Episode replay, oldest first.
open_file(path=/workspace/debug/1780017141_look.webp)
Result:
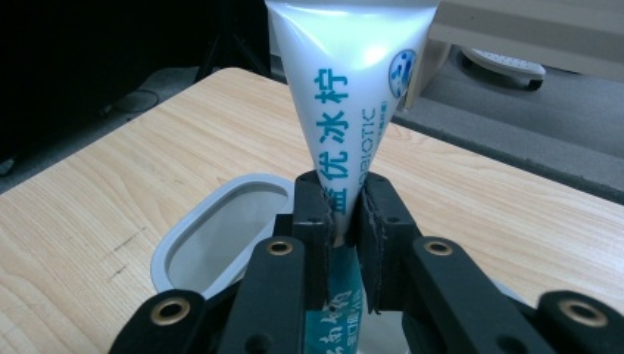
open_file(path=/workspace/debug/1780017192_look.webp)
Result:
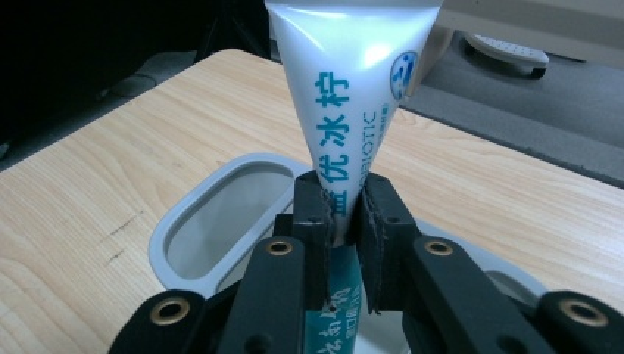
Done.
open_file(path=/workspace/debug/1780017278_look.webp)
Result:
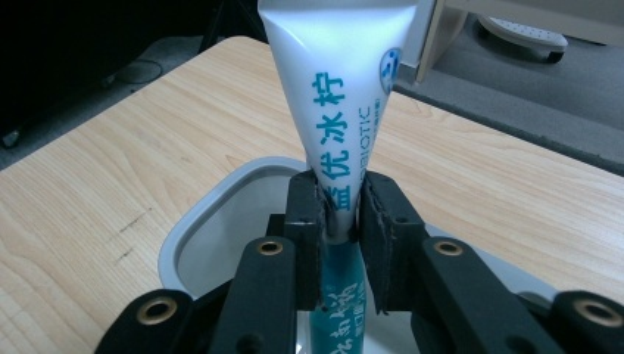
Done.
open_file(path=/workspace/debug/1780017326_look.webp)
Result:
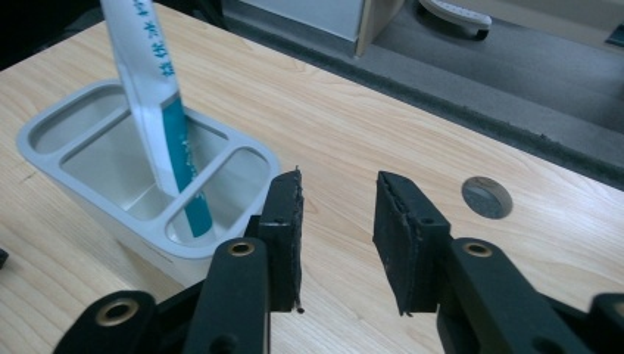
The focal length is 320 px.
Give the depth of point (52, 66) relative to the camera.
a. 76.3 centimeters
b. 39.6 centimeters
b
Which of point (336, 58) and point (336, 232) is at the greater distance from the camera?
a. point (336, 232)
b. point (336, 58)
b
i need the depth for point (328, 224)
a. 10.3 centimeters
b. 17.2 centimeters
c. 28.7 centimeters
c
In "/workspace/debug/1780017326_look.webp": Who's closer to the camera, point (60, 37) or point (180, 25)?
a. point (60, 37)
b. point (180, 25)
b
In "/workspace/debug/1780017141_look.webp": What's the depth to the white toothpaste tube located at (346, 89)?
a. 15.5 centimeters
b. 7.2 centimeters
b
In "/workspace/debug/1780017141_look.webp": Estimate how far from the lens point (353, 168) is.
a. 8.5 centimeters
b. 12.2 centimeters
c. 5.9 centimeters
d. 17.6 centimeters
a
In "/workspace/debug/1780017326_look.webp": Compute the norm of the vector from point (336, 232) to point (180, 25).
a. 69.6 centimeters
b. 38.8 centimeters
b
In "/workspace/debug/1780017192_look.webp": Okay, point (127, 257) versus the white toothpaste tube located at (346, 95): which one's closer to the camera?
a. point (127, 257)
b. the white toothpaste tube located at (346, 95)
b
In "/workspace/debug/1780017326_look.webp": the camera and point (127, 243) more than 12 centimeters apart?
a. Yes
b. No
a
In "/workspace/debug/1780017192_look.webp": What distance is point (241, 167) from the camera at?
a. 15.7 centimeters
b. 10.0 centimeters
a
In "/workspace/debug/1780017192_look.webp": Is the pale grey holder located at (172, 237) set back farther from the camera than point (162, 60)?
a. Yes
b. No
b
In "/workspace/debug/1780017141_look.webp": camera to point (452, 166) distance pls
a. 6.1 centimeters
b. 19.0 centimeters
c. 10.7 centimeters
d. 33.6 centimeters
d
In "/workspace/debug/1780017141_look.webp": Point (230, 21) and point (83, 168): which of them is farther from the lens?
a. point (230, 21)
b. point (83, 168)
a
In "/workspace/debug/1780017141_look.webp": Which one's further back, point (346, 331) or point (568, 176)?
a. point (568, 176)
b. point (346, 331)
a
